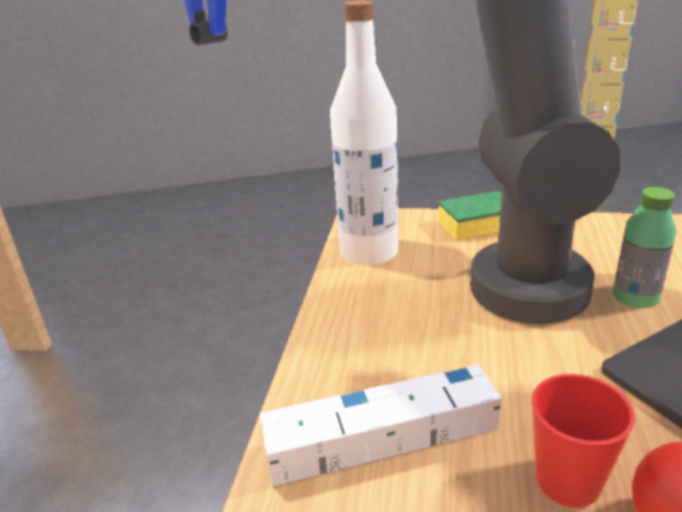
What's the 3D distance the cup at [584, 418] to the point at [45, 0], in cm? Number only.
263.8
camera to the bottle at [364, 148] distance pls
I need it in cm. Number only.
67.5
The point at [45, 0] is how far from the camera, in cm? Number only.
241.8
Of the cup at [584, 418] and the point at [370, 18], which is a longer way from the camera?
point at [370, 18]
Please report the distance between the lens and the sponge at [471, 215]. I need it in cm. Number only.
77.9
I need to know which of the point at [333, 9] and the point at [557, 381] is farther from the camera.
point at [333, 9]
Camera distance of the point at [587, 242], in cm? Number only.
76.6
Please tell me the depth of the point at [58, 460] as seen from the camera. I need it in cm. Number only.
146.3
